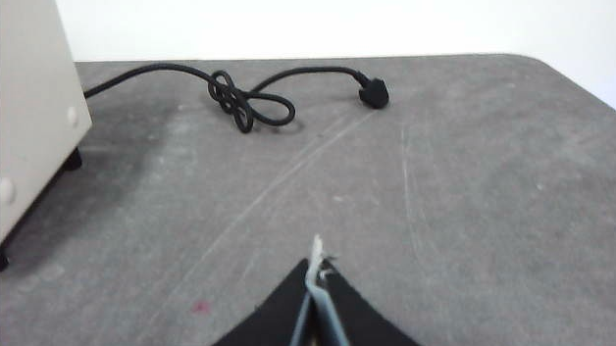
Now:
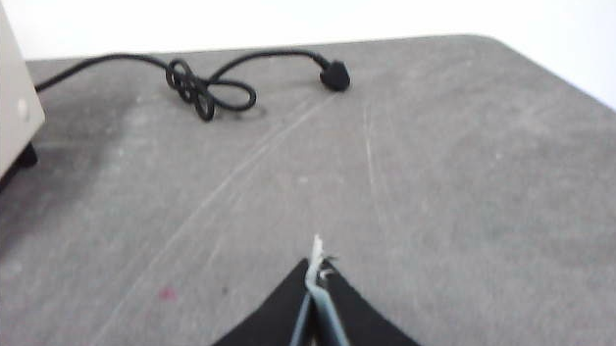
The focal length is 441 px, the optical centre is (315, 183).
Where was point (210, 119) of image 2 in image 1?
[248, 131]
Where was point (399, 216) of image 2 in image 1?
[435, 243]
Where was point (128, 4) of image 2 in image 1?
[176, 13]
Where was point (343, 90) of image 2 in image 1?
[382, 108]
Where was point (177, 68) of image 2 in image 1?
[219, 79]
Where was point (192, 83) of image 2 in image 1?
[233, 95]
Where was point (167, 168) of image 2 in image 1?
[205, 178]
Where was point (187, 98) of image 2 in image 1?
[228, 109]
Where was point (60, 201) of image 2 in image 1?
[103, 206]
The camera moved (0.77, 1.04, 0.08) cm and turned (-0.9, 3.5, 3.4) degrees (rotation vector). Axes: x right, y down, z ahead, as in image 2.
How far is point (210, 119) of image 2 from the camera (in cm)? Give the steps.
Match in image 1: (248, 131)
Lens distortion: small
With the camera's turn undone = (248, 131) rotated by (0.9, -3.5, -3.4) degrees = (217, 128)
Disparity in y = 128 − 119 = 9 px, too small to triangulate
Depth by eye ≈ 49.6 cm
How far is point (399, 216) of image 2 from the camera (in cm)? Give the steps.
Match in image 1: (435, 243)
Lens distortion: small
With the camera's turn undone = (435, 243) rotated by (0.9, -3.5, -3.4) degrees = (409, 229)
Disparity in y = 229 − 216 = 13 px
Pixels from centre = 229 − 183 = 46 px
Depth = (focal length × move down − pixels from centre × move ahead) / disparity = (441 × 1.04 − 46 × 0.08) / 13 = (458.64 − 3.68) / 13 = 454.96 / 13 = 35.0 cm
